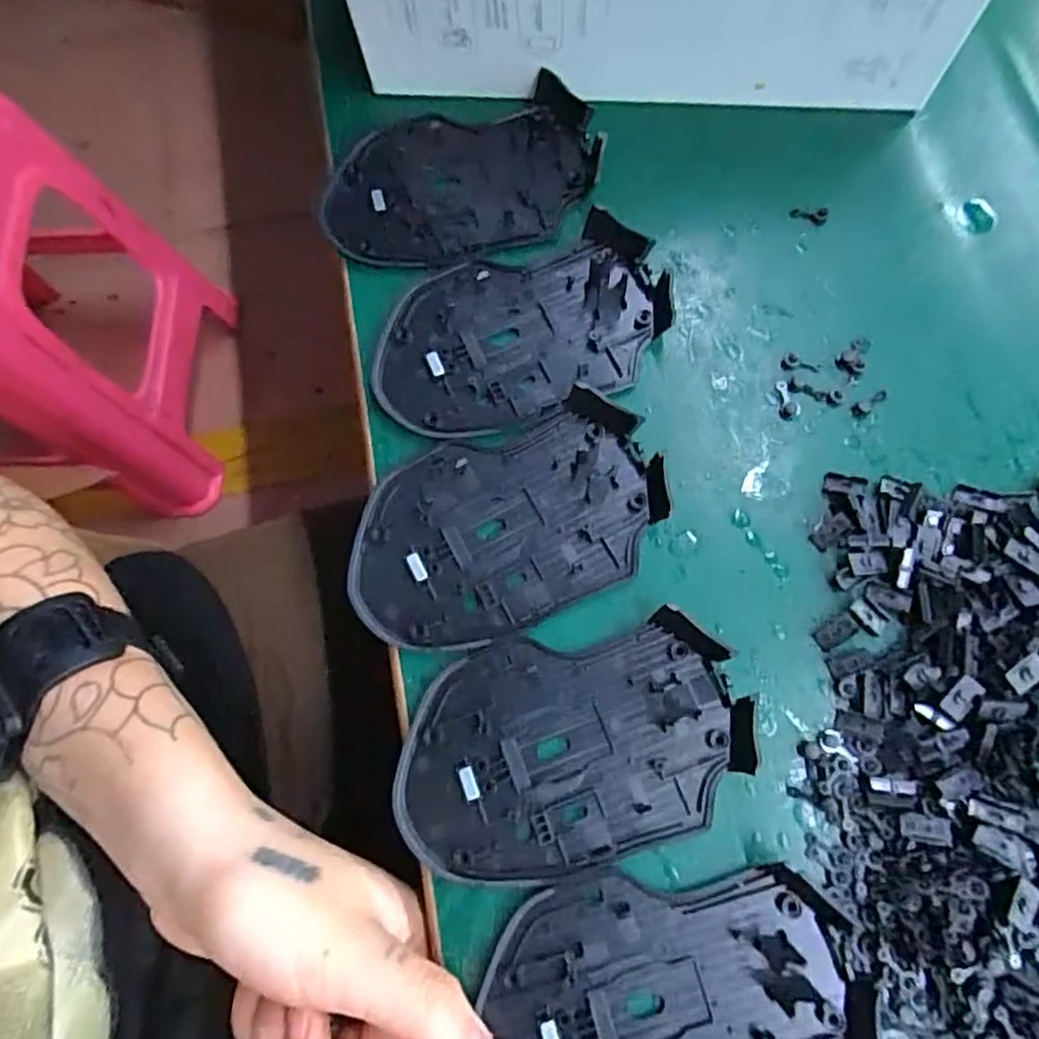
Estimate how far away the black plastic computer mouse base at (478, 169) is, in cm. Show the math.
Edges: (325, 233), (600, 136)
Actual span ≈ 12.2 cm
Span in the image = √((600 - 325)² + (233 - 136)²) = 292 px
Focal length ≈ 660 px
Distance = focal length · actual span / span in the image = 660 · 12.2 / 292 = 27.6 cm
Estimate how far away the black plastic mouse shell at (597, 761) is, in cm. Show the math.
Edges: (394, 821), (751, 701)
Actual span ≈ 12.2 cm
Span in the image = √((751 - 394)² + (821 - 701)²) = 377 px
Distance = focal length · actual span / span in the image = 660 · 12.2 / 377 = 21.4 cm
